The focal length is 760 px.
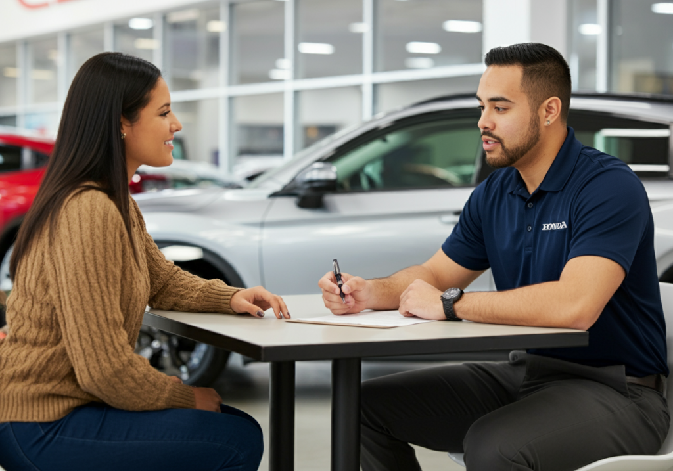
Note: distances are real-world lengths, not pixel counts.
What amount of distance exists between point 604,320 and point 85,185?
128cm

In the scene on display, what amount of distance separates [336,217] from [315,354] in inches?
96.8

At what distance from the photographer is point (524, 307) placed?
1771mm

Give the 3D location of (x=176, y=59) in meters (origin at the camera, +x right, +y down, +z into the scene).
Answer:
(-2.44, -2.69, 11.60)

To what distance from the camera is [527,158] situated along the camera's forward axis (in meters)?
2.13

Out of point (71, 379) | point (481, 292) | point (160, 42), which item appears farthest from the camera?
point (160, 42)

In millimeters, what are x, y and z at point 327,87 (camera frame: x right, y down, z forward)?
(-110, -1839, 9406)

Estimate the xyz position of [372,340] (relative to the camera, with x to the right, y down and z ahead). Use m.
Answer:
(0.07, 0.21, 1.49)

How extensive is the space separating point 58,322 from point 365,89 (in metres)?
7.72

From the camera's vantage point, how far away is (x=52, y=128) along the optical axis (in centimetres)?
1380

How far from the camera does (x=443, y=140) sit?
405 cm

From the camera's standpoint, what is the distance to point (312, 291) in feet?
12.7

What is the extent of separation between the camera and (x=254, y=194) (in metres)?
4.05

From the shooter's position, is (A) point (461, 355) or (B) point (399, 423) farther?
(A) point (461, 355)

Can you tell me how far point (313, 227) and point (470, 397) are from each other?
191 centimetres

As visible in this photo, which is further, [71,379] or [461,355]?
[461,355]

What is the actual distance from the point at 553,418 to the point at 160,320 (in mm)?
984

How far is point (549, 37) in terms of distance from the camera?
6230mm

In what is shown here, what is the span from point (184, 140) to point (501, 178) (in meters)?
9.99

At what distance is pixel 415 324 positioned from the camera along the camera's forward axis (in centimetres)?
180

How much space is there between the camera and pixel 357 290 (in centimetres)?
208

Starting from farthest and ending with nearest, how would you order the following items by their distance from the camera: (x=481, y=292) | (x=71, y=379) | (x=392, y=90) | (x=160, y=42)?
(x=160, y=42) → (x=392, y=90) → (x=481, y=292) → (x=71, y=379)

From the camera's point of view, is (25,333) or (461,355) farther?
(461,355)
